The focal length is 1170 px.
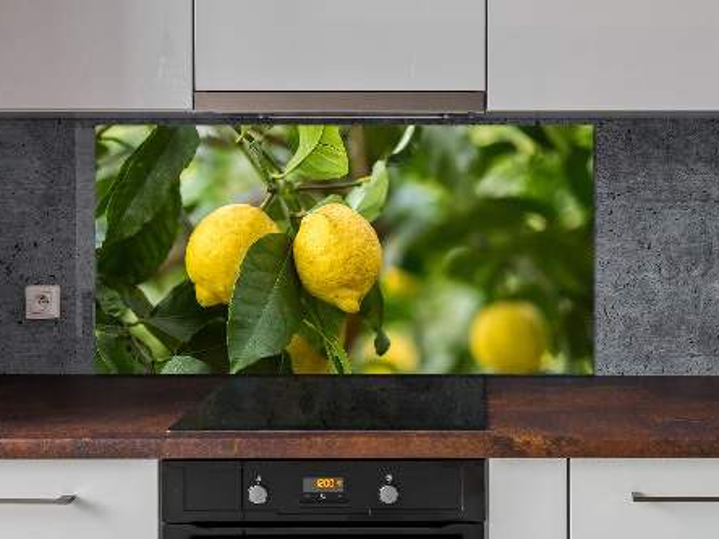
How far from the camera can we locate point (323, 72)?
2070mm

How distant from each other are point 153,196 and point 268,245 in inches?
11.9

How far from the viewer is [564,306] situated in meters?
2.39

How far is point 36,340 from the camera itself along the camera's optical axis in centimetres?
255

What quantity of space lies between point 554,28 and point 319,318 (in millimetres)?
722

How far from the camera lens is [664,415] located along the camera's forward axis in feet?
6.30

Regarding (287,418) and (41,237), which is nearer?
(287,418)

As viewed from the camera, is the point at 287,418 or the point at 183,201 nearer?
the point at 287,418

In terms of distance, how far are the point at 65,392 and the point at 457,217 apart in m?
0.83

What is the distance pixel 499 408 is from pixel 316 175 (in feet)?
2.04

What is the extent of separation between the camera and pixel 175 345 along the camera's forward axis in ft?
8.05

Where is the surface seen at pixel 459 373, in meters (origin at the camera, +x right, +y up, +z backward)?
(0.21, -0.21, -2.41)

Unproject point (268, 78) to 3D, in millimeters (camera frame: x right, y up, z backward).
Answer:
(-158, 335, -2084)

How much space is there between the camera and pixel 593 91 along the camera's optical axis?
79.6 inches

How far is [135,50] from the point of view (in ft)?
6.93

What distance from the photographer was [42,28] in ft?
6.97

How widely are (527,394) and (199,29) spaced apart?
0.88 m

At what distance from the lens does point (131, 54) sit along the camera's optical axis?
211cm

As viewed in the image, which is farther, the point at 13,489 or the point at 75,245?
the point at 75,245

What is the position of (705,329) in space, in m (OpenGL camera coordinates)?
(0.72, -0.12, -2.38)
